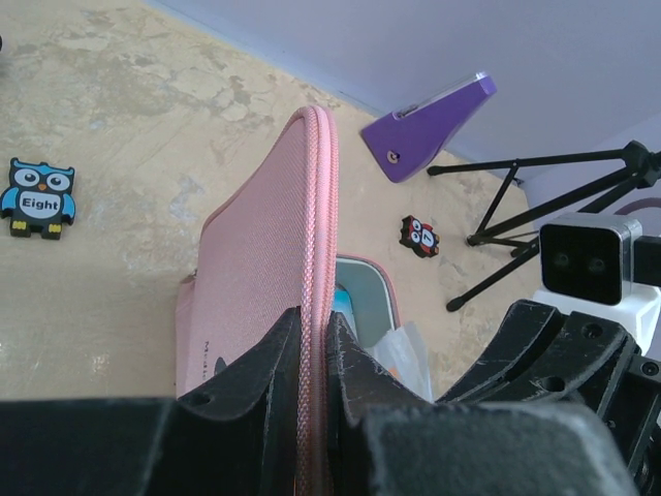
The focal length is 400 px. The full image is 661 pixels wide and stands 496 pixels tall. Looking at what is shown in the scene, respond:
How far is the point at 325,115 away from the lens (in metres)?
0.164

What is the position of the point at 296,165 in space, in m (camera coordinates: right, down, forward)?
(-0.016, -0.034, 0.160)

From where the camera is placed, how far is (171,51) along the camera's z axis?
1.682ft

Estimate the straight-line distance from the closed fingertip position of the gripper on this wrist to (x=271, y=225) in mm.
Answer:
45

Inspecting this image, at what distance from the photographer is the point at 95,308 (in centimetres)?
36.6

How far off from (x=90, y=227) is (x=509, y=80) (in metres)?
0.684

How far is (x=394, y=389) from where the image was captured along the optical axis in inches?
3.13

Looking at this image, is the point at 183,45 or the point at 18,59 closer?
the point at 18,59

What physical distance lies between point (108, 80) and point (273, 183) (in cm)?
39.4

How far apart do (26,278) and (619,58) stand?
0.879 metres

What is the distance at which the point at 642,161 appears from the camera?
1.646ft

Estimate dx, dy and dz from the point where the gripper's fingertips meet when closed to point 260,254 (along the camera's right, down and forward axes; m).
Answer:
(-0.024, -0.023, 0.023)

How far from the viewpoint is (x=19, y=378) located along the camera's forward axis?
319mm

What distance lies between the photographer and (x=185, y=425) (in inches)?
1.55

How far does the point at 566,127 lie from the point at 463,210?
11.38 inches

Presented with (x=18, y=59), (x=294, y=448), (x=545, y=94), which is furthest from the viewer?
(x=545, y=94)

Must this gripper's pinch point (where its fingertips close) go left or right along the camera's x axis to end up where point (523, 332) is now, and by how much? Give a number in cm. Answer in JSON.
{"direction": "right", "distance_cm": 9.7}

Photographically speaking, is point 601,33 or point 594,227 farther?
point 601,33

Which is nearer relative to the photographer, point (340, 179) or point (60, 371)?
point (60, 371)

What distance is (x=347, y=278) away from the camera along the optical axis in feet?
1.646

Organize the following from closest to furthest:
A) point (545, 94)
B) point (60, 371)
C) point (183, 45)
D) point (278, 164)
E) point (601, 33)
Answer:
1. point (278, 164)
2. point (60, 371)
3. point (183, 45)
4. point (601, 33)
5. point (545, 94)

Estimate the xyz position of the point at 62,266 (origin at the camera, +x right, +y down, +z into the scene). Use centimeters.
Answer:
(-25.0, 1.3, 36.2)

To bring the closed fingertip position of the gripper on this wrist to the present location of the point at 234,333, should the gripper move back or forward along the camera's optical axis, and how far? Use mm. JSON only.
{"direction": "forward", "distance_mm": 35}

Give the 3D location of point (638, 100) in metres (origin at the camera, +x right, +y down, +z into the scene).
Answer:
(0.570, -0.284, 0.752)

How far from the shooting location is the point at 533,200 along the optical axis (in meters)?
0.956

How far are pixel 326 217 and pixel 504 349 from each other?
108mm
